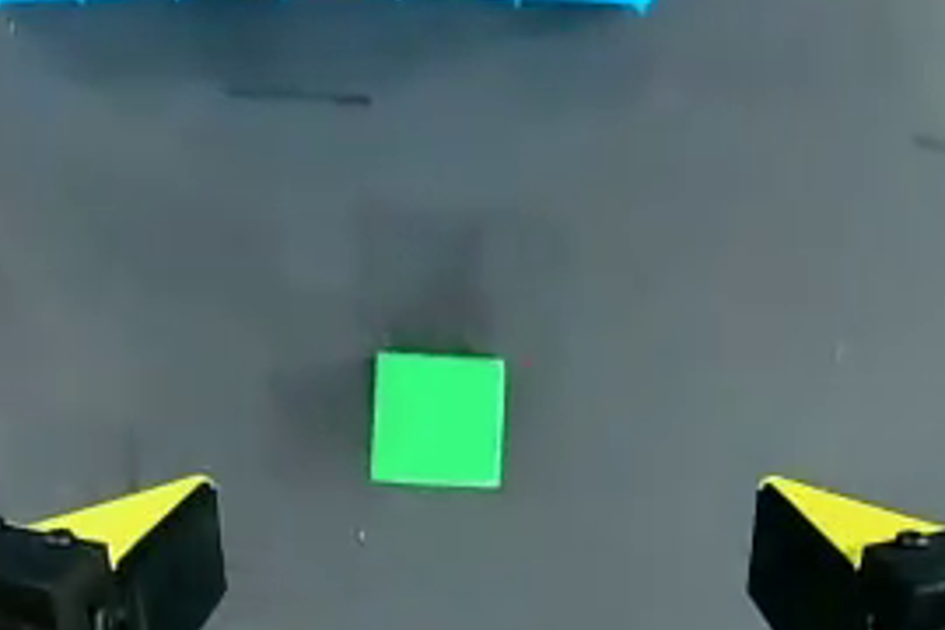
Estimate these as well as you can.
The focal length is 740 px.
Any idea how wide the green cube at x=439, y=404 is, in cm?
3 cm.
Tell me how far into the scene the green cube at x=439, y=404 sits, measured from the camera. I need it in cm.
16 cm.
